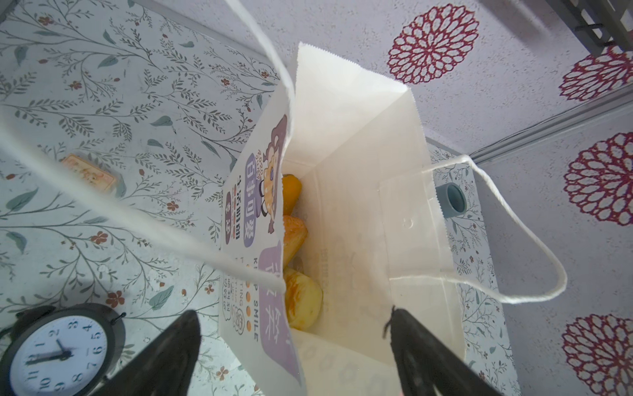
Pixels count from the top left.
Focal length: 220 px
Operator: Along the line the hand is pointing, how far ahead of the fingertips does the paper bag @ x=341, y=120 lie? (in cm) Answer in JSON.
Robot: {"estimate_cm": 18.0}
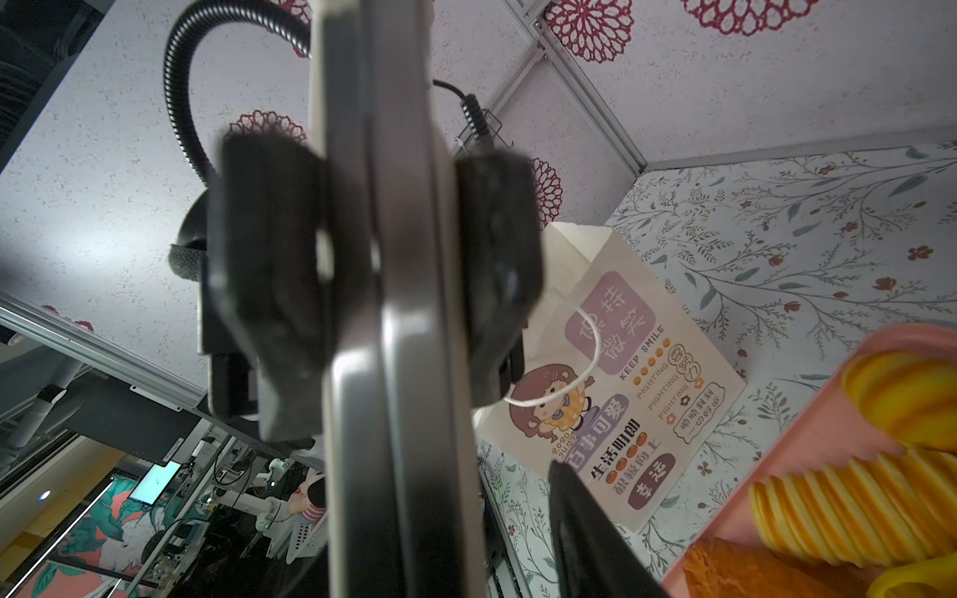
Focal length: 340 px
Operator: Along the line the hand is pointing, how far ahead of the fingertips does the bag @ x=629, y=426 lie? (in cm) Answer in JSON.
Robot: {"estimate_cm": 18.8}
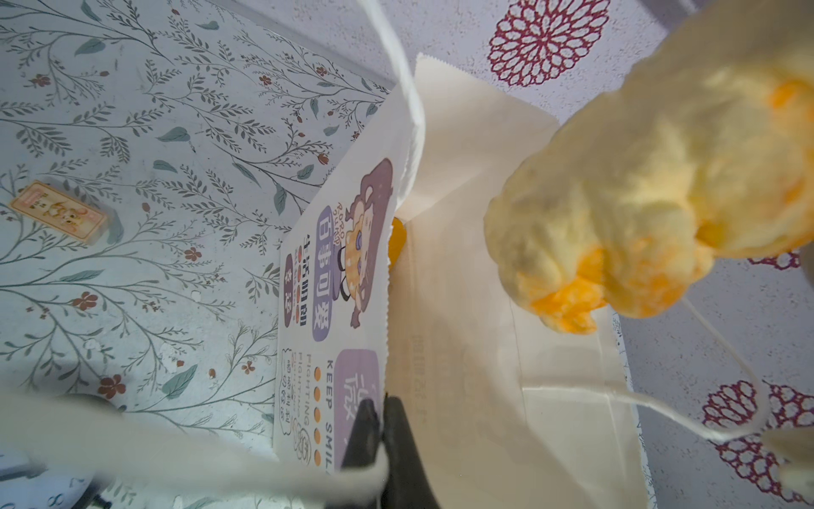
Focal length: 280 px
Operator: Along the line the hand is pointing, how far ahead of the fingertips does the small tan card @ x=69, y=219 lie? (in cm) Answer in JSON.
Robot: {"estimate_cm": 18.4}
